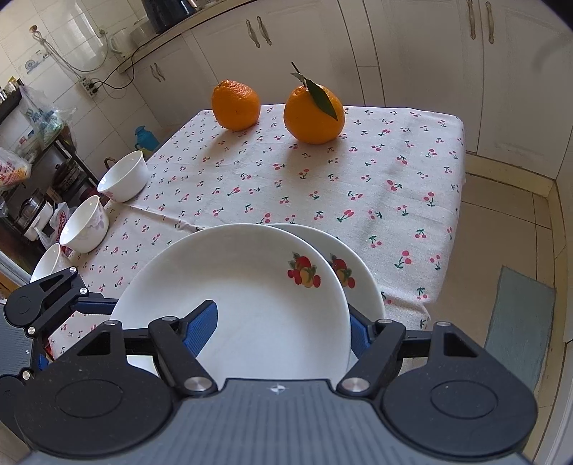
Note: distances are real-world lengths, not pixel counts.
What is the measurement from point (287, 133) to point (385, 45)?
672mm

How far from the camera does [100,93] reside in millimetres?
1326

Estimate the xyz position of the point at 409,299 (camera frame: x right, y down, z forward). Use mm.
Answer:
(102, 42, 186)

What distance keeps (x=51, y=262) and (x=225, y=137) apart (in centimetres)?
40.8

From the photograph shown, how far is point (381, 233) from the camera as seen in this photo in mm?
230

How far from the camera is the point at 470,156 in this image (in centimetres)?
80.1

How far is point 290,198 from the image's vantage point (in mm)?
295

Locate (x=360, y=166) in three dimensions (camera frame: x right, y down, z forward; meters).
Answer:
(0.096, -0.091, 0.290)

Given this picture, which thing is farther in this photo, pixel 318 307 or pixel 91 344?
pixel 318 307

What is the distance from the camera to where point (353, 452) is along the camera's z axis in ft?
0.118

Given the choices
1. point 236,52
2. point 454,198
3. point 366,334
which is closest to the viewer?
point 366,334

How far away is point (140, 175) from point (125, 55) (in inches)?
65.86

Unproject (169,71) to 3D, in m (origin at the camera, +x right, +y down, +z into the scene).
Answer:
(-0.647, -1.045, 1.251)

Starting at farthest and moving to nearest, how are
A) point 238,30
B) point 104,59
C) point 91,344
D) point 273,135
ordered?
point 104,59 > point 238,30 > point 273,135 > point 91,344

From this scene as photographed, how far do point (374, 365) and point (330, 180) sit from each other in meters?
0.254

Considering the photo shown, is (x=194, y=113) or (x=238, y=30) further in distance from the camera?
(x=194, y=113)

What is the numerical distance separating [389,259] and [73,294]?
272 mm

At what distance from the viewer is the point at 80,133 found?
1.340m

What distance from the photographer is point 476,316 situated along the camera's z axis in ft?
1.943

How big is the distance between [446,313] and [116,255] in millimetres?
808

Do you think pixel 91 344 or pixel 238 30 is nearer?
pixel 91 344

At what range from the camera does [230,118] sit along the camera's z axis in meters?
0.405

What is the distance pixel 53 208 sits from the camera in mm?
1118
